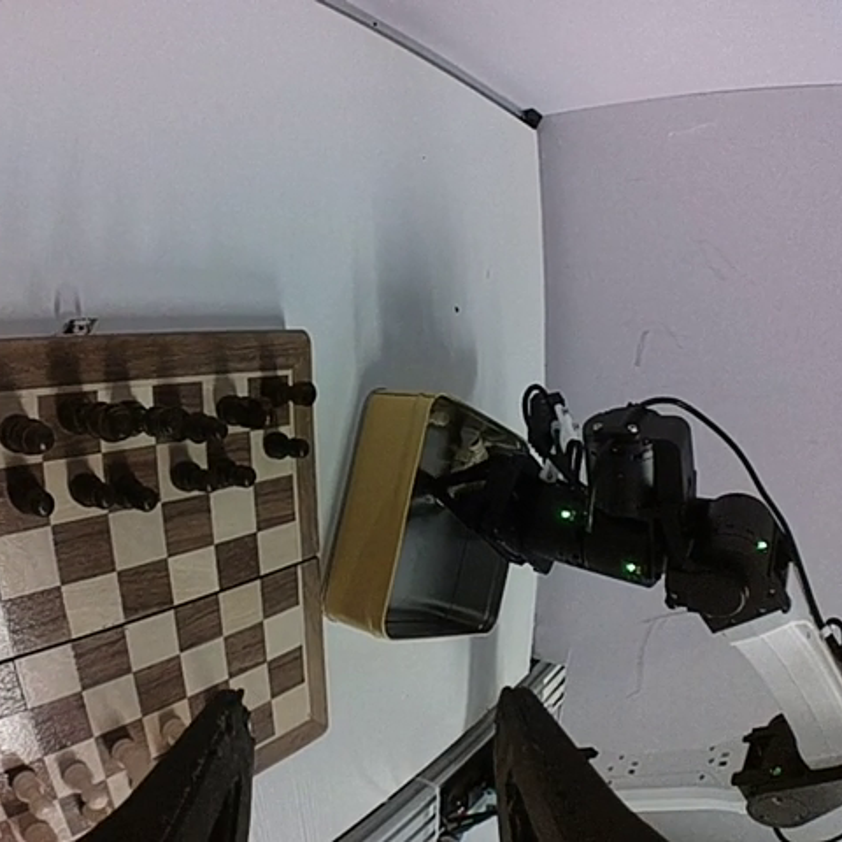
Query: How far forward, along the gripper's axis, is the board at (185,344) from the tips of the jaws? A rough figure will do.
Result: 0.22 m along the approach axis.
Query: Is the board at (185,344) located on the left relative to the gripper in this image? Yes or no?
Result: Yes.
